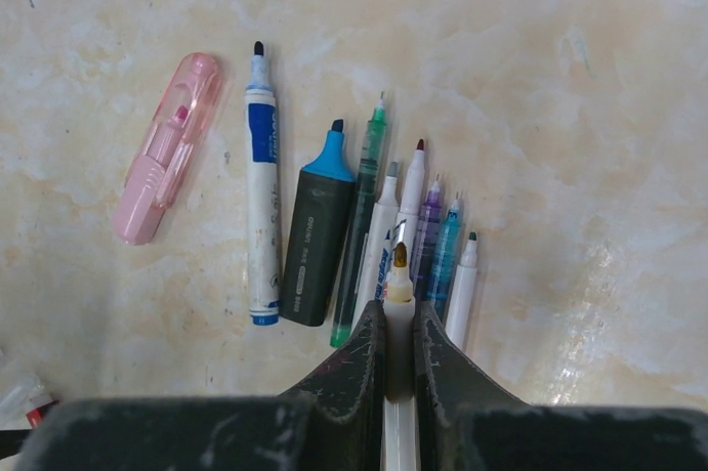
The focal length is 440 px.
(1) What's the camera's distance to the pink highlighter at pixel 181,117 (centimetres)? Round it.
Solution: about 23 cm
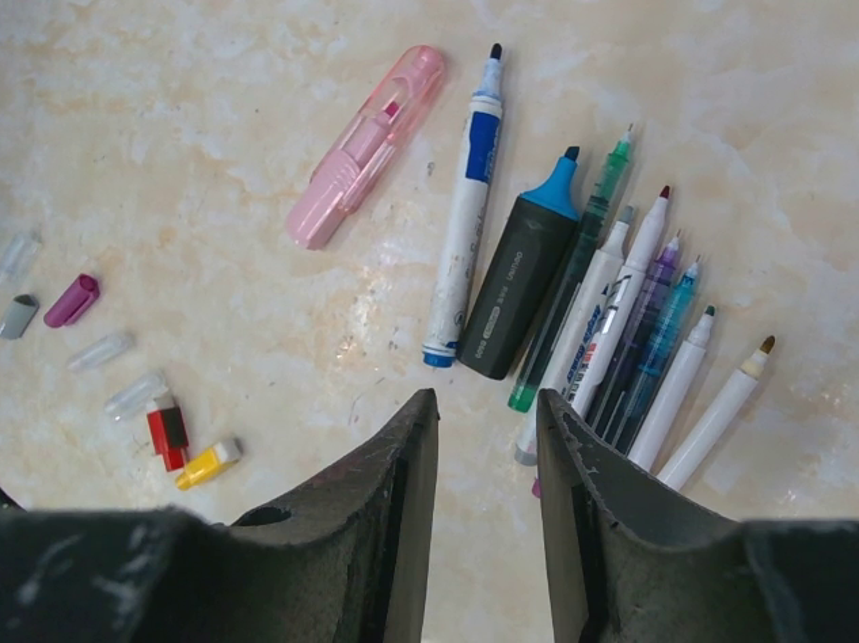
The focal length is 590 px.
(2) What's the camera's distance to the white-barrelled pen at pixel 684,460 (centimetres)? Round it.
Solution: about 22 cm
